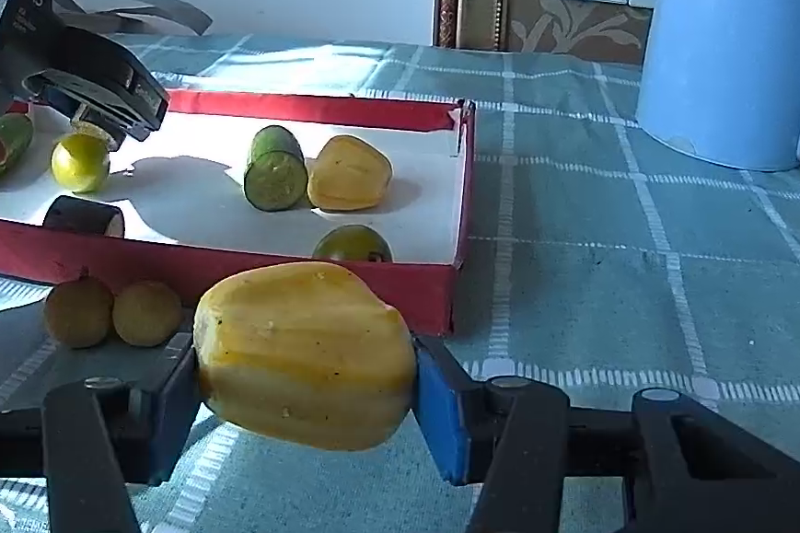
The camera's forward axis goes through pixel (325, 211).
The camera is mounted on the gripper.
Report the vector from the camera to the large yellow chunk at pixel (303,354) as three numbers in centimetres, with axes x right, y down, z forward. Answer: (0.0, 3.1, 12.3)
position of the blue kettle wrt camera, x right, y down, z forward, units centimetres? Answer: (30.6, -7.1, 41.4)
